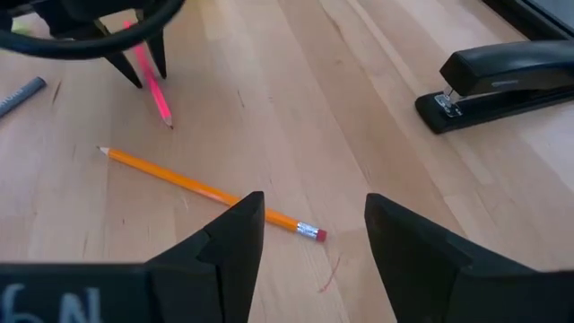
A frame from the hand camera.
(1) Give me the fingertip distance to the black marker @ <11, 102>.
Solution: about 11.7 in
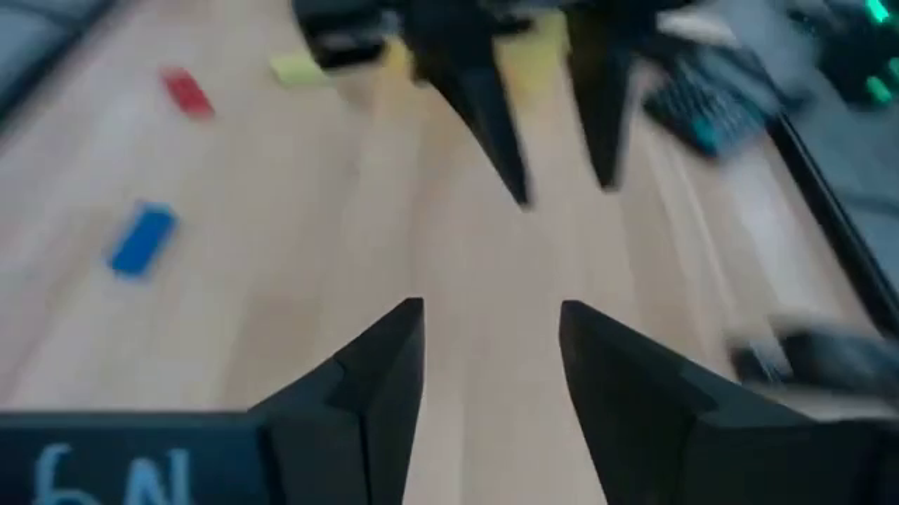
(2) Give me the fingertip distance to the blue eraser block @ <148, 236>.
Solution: about 10.5 in
